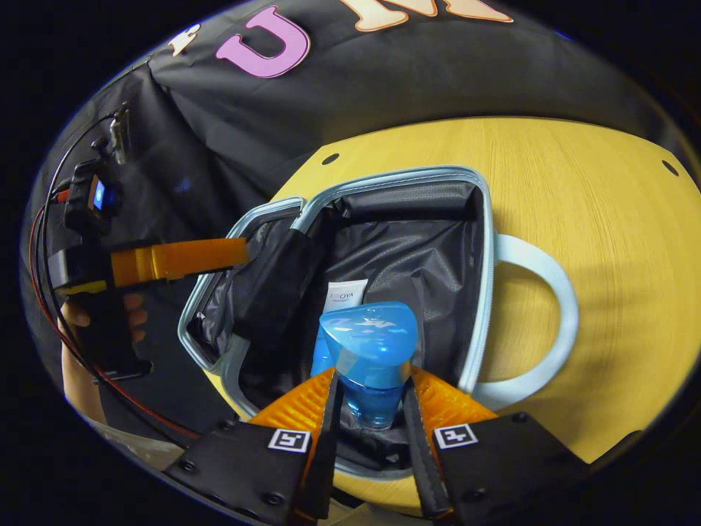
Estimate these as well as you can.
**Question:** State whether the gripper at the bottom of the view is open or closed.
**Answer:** Closed around a blue container

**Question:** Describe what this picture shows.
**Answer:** A gripper with orange fingers holds a shiny blue container over an open, black-lined case with pale blue trim on a wooden table, while a second gripper is at the left, near the case's flap.

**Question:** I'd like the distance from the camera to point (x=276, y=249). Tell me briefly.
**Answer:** In this image, the depth of point (x=276, y=249) is roughly 27.7 centimetres.

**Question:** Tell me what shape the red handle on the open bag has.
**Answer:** The bag's handle is pale blue, not red, and it is curved like a loop.

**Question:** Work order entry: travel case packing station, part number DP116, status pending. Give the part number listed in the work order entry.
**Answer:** DP116

